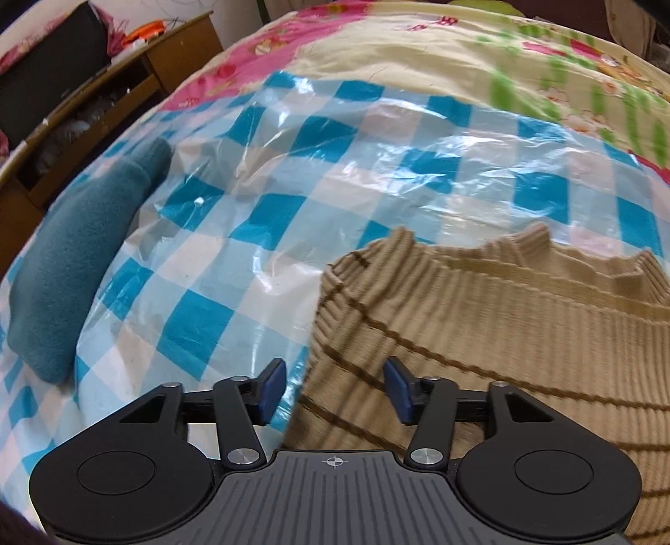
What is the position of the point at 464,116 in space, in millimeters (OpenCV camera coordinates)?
(145, -194, 294)

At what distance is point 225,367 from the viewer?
195 mm

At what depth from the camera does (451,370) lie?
6.16 inches

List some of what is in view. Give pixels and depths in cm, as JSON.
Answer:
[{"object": "sheet", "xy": [268, 218], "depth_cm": 25.9}, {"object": "teal garment", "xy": [80, 268], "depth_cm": 23.7}]

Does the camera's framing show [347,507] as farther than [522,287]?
No

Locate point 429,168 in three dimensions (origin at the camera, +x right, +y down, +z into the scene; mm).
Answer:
(86, -110, 265)

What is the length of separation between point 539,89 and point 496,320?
1.248 feet

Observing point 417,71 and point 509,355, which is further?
point 417,71

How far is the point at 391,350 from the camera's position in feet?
0.535

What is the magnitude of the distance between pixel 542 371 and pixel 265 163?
297 mm

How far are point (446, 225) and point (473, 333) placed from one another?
0.315 ft

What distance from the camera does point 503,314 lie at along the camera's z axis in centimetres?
17.4

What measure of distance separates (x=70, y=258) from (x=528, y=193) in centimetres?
44.2

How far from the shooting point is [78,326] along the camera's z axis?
0.234 metres

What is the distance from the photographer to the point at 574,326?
0.157 metres

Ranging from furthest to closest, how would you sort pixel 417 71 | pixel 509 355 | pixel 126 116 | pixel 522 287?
pixel 126 116 → pixel 417 71 → pixel 522 287 → pixel 509 355

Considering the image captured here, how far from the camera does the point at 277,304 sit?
0.213 metres

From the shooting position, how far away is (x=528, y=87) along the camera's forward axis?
30.9 cm
